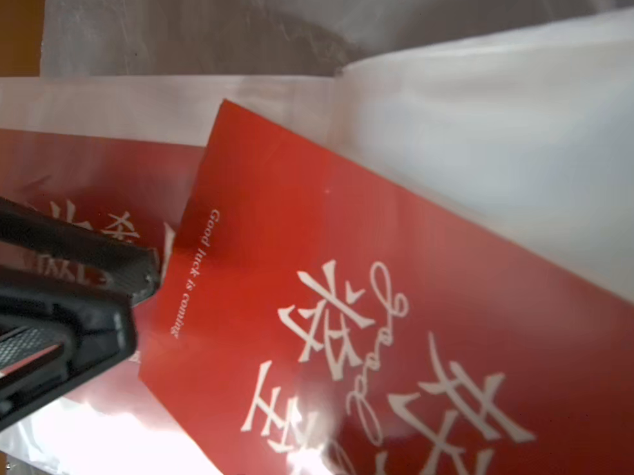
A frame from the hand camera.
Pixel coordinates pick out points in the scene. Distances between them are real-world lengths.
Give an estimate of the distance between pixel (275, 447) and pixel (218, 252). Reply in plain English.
Between pixel (275, 447) and pixel (218, 252), the distance is 0.055 m.

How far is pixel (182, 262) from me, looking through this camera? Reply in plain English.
The range from the camera to pixel (182, 262) is 0.139 m.

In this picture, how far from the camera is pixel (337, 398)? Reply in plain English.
The picture puts pixel (337, 398) at a depth of 0.107 m.

